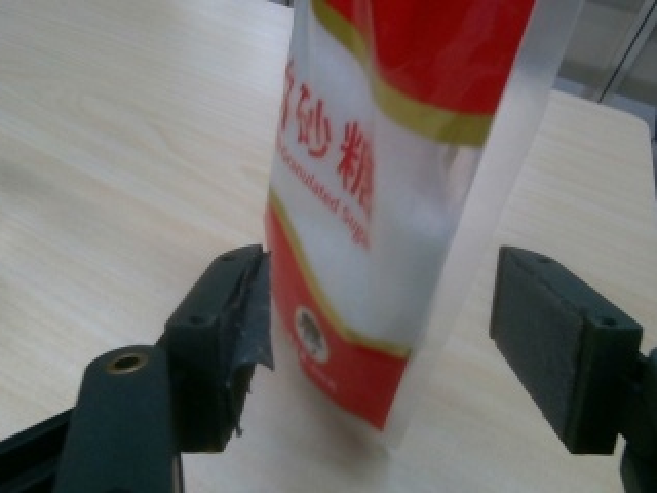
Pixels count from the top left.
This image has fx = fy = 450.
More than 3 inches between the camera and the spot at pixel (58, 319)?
yes

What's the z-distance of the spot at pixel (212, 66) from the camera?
16.7 inches, roughly.

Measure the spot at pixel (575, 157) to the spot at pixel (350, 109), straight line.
Best guess: 13.0 inches.

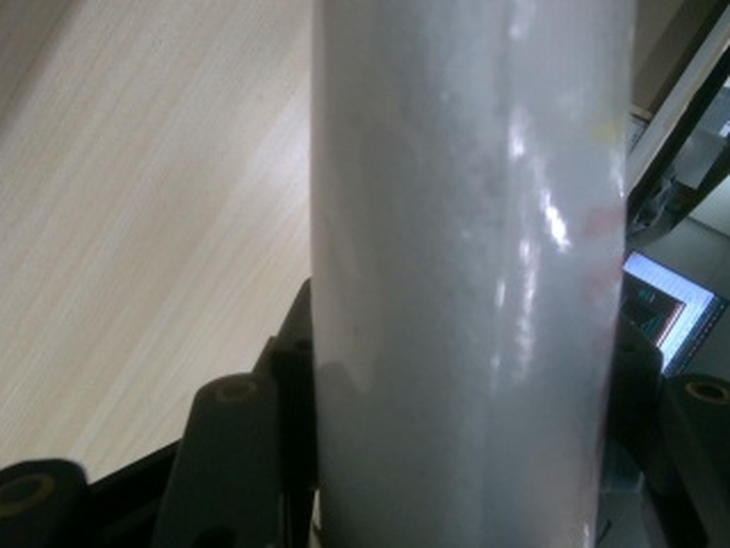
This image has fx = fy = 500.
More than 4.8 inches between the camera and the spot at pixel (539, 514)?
no

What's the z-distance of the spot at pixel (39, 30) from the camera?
6.0 inches, roughly.

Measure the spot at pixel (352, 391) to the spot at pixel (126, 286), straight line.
Best guess: 8.2 inches.

